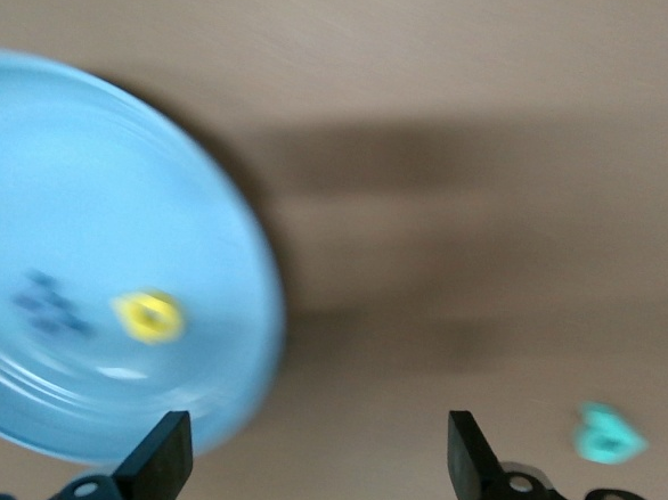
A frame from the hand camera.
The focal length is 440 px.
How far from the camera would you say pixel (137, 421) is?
roughly 23 cm
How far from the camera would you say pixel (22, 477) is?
roughly 28 cm
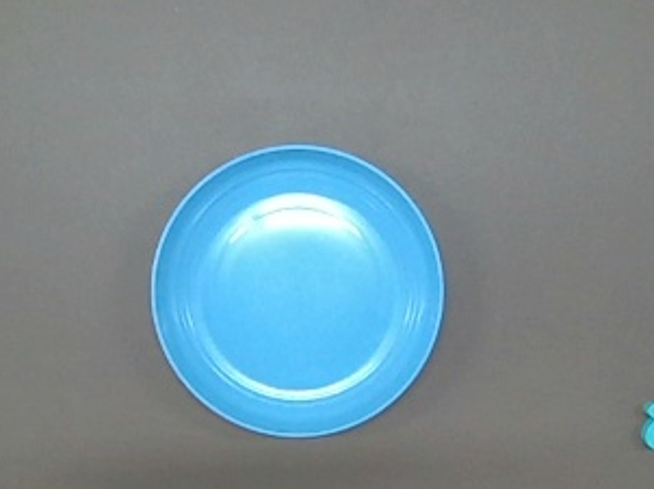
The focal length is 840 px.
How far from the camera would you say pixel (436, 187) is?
roughly 59 cm
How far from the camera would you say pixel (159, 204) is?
roughly 59 cm
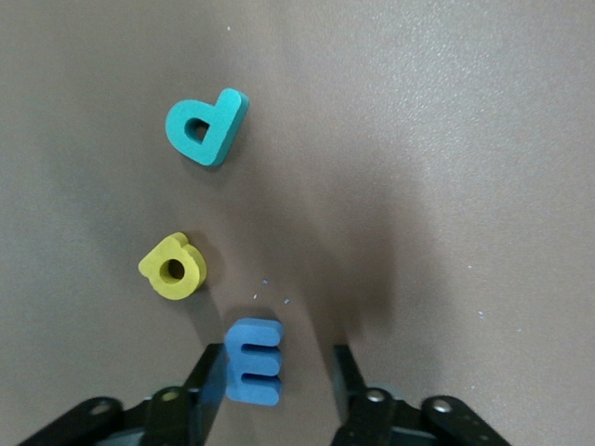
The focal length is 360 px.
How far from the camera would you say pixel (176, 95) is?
roughly 15 cm
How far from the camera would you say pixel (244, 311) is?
roughly 16 cm
